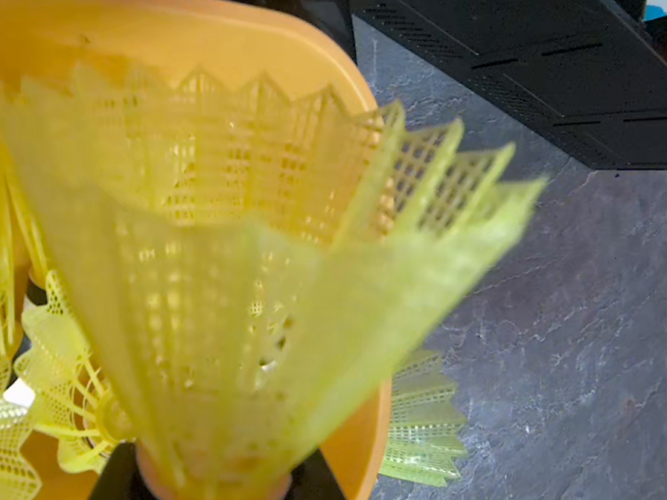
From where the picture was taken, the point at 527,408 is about 38 centimetres away.
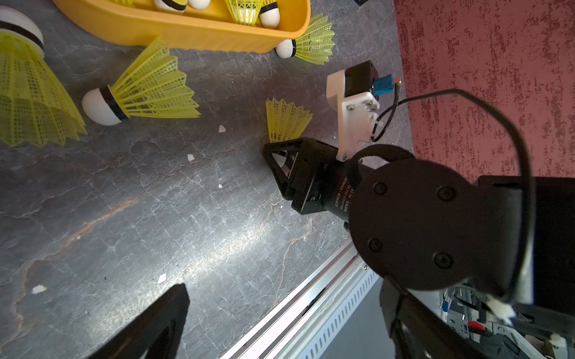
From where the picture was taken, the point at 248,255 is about 26 centimetres away.
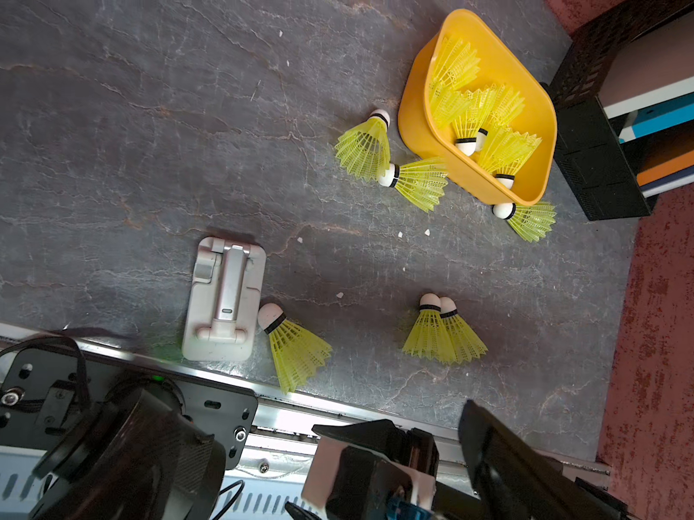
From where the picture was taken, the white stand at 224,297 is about 26 centimetres away.
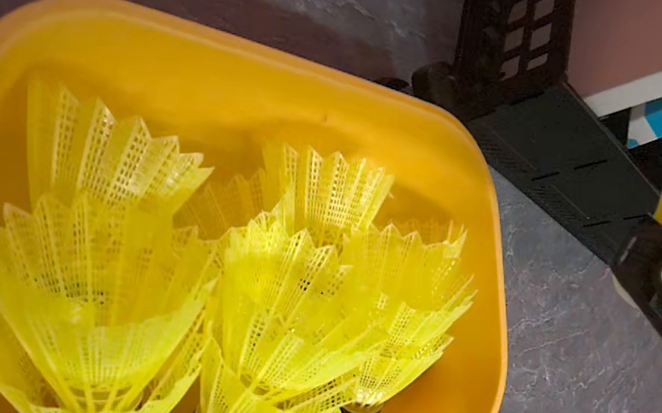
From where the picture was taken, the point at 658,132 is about 38 centimetres away.
